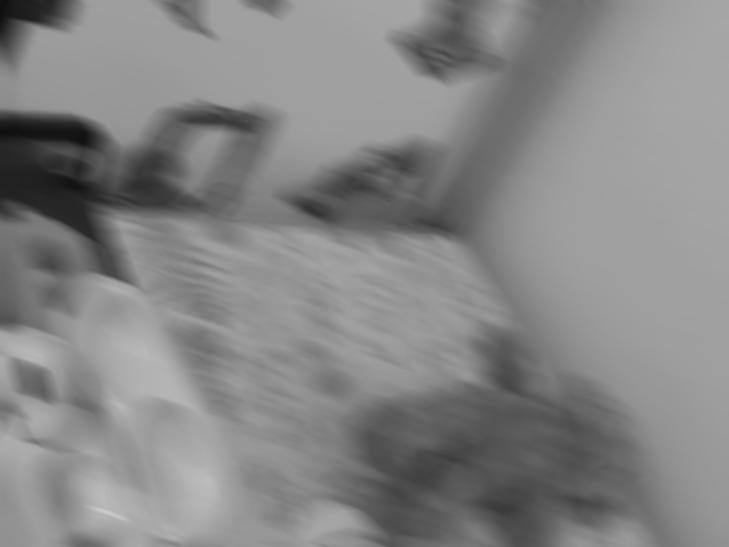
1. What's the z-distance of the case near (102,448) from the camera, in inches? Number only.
5.6
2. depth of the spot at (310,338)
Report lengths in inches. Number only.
27.9
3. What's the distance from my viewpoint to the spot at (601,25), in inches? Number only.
32.3
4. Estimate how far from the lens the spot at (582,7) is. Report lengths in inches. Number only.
33.2
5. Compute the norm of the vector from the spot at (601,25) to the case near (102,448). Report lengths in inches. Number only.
32.1
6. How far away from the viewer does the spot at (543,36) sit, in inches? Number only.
32.8
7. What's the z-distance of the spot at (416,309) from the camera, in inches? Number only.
31.9
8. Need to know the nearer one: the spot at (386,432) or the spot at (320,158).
spot at (386,432)
